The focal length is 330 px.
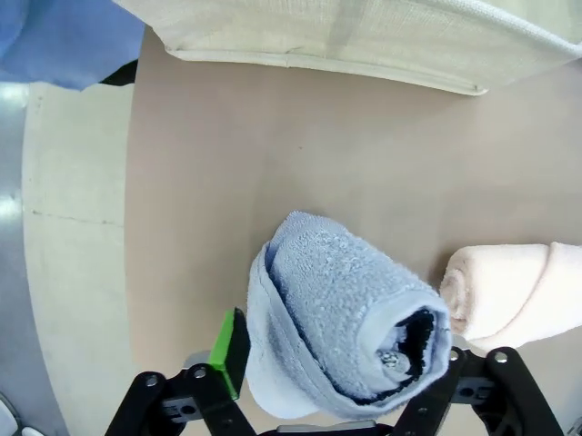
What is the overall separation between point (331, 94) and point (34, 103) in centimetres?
154.8

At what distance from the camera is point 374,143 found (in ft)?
0.830

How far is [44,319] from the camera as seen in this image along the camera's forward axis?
4.173ft

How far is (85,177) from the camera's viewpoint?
1.148 metres

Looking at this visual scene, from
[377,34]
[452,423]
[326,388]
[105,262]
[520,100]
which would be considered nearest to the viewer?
[326,388]

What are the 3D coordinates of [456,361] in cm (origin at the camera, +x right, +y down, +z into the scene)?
(5.4, 4.5, 9.1)

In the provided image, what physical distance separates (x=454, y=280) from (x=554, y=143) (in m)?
0.188

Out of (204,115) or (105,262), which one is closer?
(204,115)

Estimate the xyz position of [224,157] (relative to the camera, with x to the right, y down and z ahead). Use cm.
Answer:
(-5.2, -5.1, 25.6)

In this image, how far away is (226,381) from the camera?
0.317ft

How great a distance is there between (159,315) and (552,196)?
1.331 ft

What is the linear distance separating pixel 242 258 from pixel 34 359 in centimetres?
190.4

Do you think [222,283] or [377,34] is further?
[222,283]

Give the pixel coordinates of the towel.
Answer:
(336, 318)

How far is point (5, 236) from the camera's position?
3.990ft

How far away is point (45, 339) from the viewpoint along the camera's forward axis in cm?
129.5

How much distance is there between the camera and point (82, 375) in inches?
51.93

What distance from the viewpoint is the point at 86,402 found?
4.440 feet
